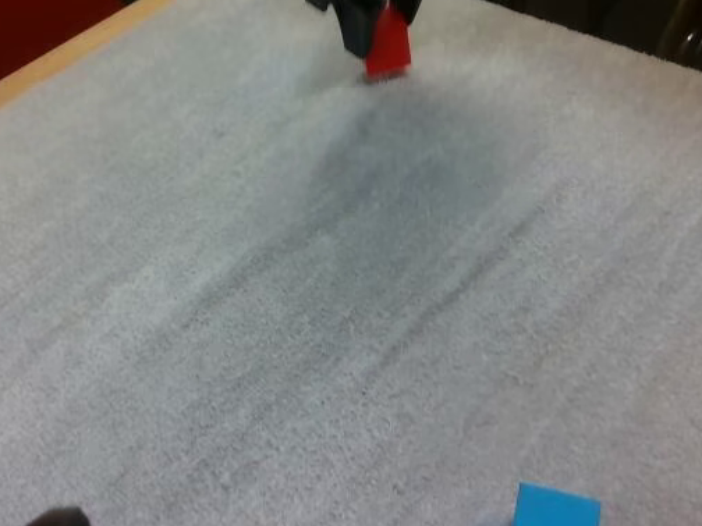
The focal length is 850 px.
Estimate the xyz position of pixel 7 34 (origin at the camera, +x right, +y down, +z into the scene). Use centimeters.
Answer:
(-44.9, -30.0, 113.2)

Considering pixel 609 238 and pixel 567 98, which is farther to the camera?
pixel 567 98

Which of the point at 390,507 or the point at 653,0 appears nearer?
the point at 390,507

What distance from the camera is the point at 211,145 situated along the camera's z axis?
62.4cm

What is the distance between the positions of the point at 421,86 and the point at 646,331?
266 mm

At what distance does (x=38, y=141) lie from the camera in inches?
25.67

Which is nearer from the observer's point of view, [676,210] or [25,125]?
[676,210]

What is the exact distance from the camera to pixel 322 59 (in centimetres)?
67.8

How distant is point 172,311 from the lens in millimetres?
522

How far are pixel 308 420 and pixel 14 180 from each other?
31.2cm

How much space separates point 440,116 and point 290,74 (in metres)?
0.133

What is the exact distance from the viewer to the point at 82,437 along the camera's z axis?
0.469 meters

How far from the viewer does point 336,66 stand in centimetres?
67.0

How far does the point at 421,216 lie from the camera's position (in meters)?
0.548

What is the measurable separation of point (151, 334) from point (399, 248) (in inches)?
6.28

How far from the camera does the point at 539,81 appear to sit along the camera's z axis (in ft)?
2.047

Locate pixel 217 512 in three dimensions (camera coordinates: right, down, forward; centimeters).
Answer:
(-6.6, 12.5, 42.8)

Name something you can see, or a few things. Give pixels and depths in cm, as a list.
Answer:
- red cube [386, 45]: 62.5 cm
